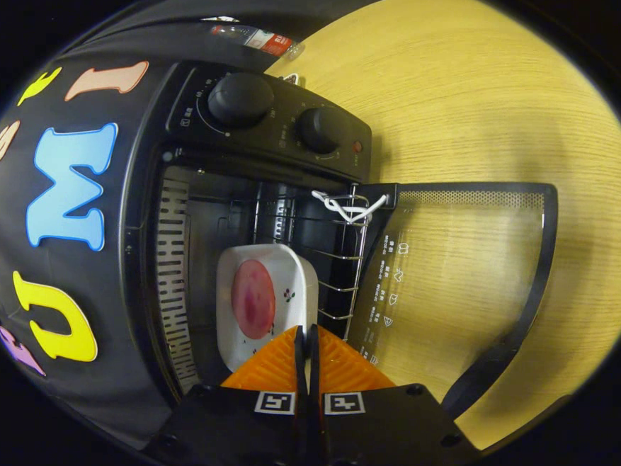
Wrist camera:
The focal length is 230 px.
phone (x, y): not in view
